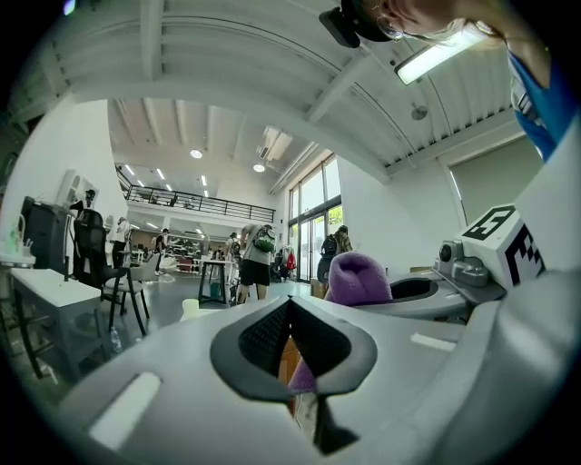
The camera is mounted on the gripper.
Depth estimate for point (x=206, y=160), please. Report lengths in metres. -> 4.93 m
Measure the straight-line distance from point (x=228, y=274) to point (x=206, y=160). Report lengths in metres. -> 4.73 m
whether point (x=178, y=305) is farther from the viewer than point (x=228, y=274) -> No
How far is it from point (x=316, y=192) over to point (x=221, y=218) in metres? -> 4.35 m
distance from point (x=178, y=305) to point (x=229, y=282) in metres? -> 2.47 m
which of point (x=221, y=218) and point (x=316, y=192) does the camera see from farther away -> Point (x=221, y=218)
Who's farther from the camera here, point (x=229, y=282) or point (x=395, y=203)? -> Point (x=229, y=282)
